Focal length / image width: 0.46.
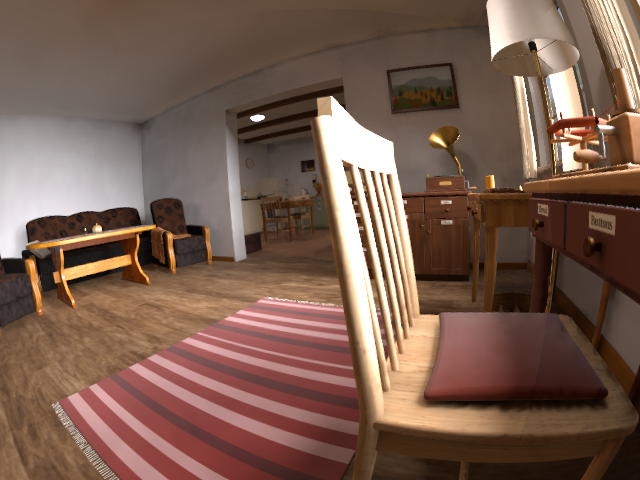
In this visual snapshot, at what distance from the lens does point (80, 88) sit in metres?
2.553

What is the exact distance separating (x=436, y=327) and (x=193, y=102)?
4.600 meters

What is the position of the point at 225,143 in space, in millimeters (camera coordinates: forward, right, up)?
(3736, -1289, 1316)

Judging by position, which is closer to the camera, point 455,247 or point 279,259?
point 455,247

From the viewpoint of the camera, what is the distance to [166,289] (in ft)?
8.800

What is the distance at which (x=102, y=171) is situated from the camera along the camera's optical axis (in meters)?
3.956

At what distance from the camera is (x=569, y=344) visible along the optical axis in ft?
1.177

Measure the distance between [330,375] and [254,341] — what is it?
551 millimetres

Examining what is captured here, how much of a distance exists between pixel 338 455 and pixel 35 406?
1342 mm

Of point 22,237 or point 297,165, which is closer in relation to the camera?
point 22,237

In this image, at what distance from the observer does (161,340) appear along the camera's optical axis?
1.554 metres

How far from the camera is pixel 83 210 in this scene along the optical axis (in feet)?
12.053

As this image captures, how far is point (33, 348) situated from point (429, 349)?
2.302m

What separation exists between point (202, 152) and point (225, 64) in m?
1.371

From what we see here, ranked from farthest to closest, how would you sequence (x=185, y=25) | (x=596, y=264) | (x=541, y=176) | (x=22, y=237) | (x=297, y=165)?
(x=297, y=165)
(x=22, y=237)
(x=185, y=25)
(x=541, y=176)
(x=596, y=264)

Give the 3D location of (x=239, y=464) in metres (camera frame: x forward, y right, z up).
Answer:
(0.687, -0.243, -0.678)

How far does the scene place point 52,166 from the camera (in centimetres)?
309.6

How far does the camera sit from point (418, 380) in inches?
16.87

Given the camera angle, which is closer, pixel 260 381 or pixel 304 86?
pixel 260 381

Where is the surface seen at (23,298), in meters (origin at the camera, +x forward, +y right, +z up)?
(1.584, -2.560, -0.505)

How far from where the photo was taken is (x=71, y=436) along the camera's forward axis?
2.111ft

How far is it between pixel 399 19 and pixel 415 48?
372 millimetres

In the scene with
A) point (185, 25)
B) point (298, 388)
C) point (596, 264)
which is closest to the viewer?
point (596, 264)
